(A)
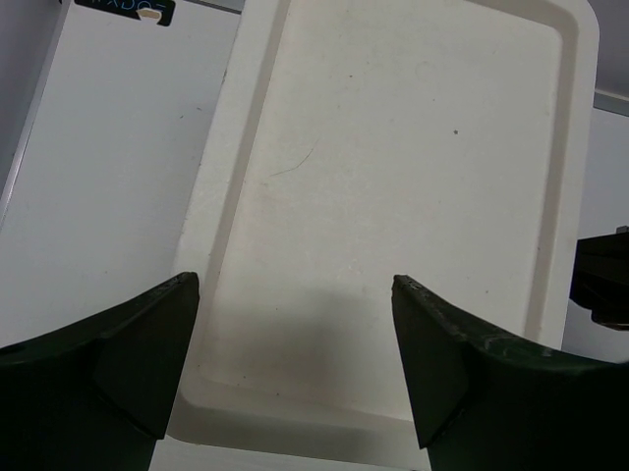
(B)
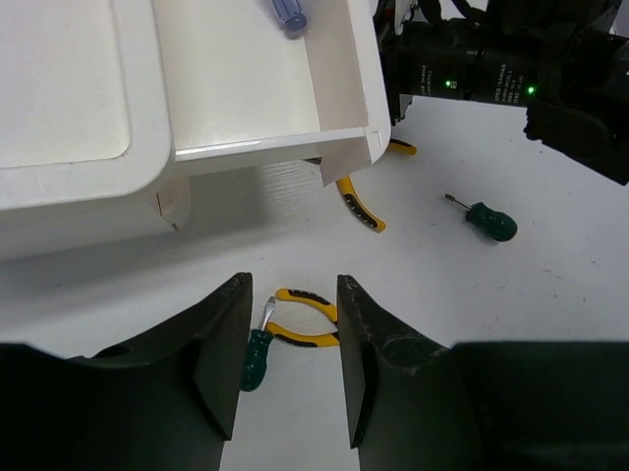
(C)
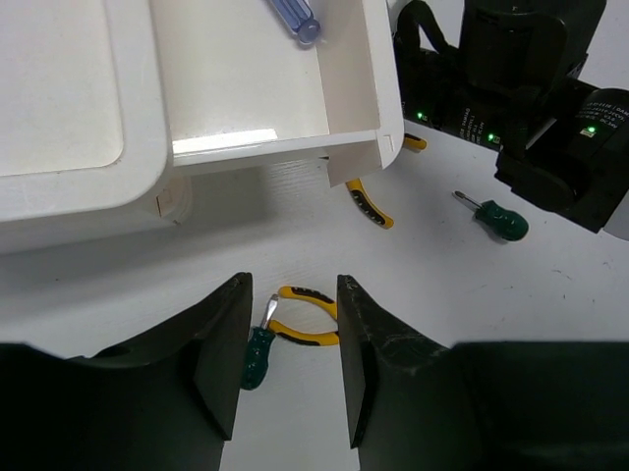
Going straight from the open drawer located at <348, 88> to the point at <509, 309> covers 394 mm.
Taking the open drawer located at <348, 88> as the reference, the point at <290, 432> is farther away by 192 mm.
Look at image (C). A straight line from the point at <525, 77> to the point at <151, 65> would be 214 mm long.
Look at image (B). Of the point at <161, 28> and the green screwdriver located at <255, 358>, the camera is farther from the green screwdriver located at <255, 358>.
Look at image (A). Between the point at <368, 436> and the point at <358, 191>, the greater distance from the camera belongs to the point at <358, 191>.
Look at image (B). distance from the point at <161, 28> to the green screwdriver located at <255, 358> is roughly 292 mm
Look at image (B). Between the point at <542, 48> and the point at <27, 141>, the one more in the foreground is the point at <27, 141>.
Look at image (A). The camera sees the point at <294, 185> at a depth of 200 mm.
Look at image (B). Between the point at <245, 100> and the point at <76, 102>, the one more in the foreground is the point at <76, 102>.
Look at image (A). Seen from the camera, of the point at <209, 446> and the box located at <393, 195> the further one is the box located at <393, 195>.
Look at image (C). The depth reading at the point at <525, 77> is 233 mm.
